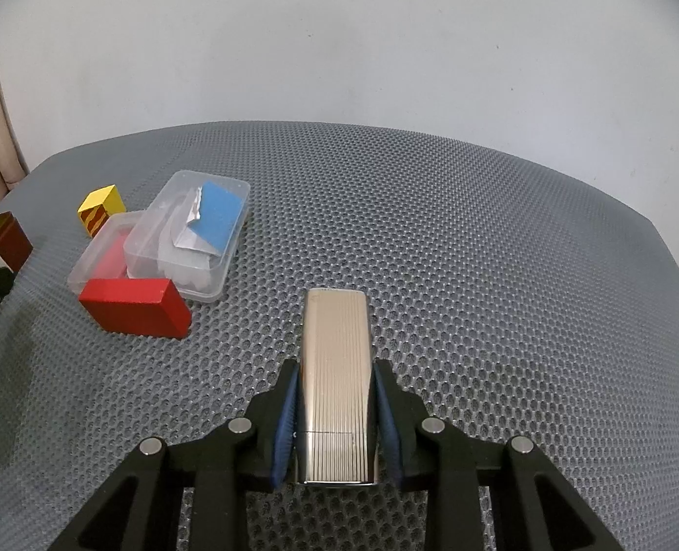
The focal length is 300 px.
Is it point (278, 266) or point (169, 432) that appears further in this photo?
point (278, 266)

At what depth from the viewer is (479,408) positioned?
111 mm

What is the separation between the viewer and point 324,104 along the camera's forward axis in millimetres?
311

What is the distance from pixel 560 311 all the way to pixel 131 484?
0.694ft

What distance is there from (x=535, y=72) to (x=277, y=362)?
0.37 meters

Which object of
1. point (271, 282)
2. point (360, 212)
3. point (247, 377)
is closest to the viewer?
point (247, 377)

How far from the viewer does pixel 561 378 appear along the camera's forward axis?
0.12m

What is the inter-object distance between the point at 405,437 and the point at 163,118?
1.621ft

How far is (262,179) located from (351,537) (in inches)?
9.50

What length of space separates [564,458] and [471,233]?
0.491ft

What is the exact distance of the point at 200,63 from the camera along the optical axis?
0.29 m

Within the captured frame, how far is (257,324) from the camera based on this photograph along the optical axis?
14.0 cm

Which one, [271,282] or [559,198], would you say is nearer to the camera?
[271,282]

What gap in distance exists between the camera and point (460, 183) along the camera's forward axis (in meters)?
0.23

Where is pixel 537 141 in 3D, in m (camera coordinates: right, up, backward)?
(0.235, 0.162, -0.275)

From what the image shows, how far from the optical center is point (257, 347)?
13.3cm

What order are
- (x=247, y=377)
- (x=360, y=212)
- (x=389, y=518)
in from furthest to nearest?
(x=360, y=212) → (x=247, y=377) → (x=389, y=518)

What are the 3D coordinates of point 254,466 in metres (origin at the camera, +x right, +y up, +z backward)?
(-0.021, -0.047, -0.061)

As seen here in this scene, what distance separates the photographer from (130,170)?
0.27m

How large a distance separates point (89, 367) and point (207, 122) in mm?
359

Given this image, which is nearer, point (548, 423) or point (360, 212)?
point (548, 423)

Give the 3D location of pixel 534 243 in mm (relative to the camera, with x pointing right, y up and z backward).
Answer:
(142, 25, -186)

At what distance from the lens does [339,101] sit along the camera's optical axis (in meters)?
0.31
